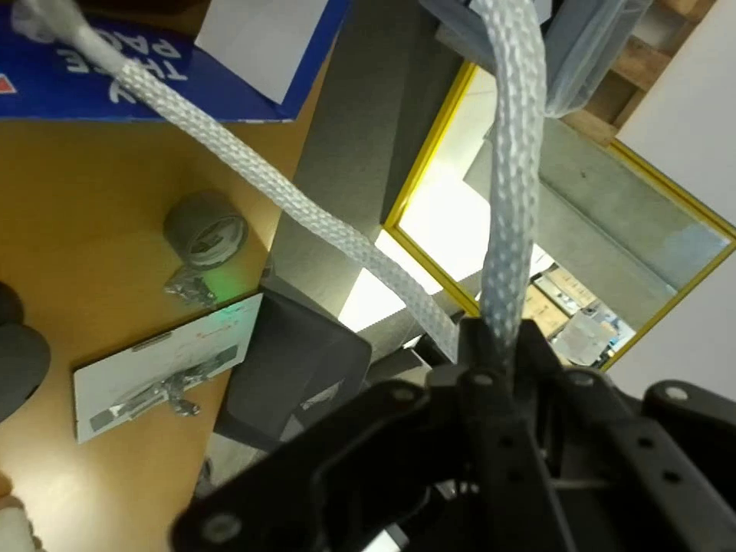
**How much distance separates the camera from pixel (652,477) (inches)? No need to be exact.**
3 inches.

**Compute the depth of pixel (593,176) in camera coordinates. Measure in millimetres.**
3259 millimetres.

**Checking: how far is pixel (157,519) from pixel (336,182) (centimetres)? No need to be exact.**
186 centimetres.

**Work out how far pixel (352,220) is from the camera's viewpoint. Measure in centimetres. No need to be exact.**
330 centimetres.

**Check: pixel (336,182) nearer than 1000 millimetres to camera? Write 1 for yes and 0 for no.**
0

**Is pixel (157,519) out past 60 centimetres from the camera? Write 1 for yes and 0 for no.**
1

